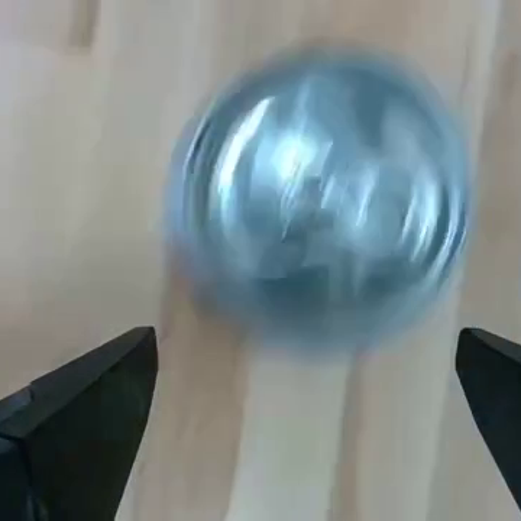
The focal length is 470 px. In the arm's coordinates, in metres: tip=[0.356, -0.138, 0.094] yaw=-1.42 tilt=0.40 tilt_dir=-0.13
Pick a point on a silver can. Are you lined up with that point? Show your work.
Silver can: pixel (319, 190)
Going straight down, the gripper lands at: (265, 316)
Error right in the picture ≈ 0.024 m
Error up in the picture ≈ 0.055 m
Picture right, in the arm's axes = (cos(yaw), sin(yaw)) = (cos(-1.42), sin(-1.42)) = (0.150, -0.989)
Picture up, in the arm's axes = (-sin(yaw), cos(yaw)) = (0.989, 0.150)
Move = error right × picture right + error up × picture up = 0.024 × (0.150, -0.989) + 0.055 × (0.989, 0.150) = (0.058, -0.015) m
New position = tip + move = (0.356, -0.138) + (0.058, -0.015) = (0.414, -0.153) m
Distance to move = √(0.058² + (-0.015)²) = 0.060 m
Lined up (within 0.02 m)? 0.060 ≥ 0.02, so no
